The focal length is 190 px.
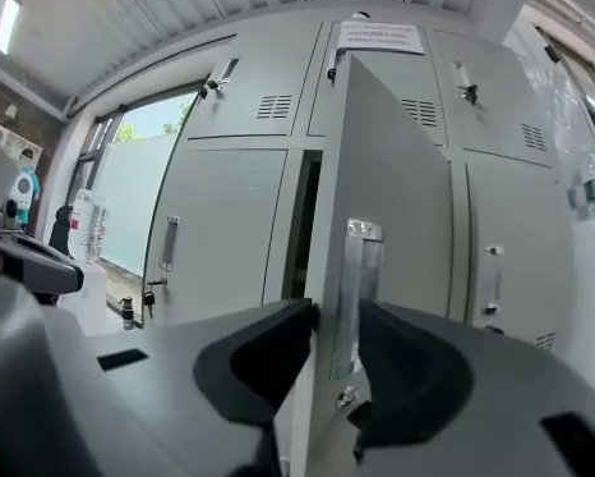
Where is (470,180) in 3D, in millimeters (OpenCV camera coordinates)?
(285, -87, 232)

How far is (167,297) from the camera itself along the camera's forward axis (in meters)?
0.367

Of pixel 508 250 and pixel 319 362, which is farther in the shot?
pixel 508 250

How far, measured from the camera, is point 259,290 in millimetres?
314

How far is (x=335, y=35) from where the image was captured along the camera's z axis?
12.85 inches

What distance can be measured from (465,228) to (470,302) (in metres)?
0.118

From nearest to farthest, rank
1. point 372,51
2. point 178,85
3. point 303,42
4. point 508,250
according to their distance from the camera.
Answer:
1. point 508,250
2. point 372,51
3. point 303,42
4. point 178,85

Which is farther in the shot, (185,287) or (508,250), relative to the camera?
(185,287)

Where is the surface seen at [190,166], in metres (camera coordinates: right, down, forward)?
(-0.233, -0.144, 0.381)

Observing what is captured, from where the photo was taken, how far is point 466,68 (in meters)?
0.231

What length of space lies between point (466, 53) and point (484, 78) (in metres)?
0.101

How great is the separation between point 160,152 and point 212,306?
5.888 feet

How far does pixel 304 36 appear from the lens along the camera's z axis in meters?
0.349

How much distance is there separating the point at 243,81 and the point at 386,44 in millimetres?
366

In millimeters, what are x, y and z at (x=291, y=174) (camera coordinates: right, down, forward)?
(-12, -107, 317)

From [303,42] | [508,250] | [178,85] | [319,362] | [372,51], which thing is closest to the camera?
[319,362]

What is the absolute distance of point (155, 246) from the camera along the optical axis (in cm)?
38.7

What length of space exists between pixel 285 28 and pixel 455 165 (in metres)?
0.599

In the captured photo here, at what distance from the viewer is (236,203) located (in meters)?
0.339

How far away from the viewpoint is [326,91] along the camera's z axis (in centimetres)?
31.6

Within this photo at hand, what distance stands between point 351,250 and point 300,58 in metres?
0.487

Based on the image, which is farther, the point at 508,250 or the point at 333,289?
the point at 508,250

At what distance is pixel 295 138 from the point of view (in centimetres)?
32.2
